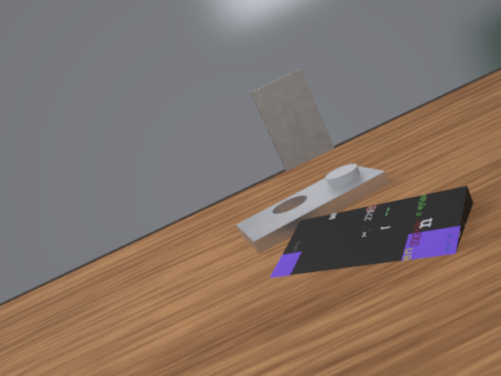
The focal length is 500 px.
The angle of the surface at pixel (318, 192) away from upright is 90°.
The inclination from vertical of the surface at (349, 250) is 79°.
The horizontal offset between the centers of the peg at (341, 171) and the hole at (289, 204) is 5 cm.
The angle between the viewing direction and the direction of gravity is 78°.
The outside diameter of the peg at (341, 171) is 3 cm.
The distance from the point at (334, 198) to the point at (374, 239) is 9 cm.
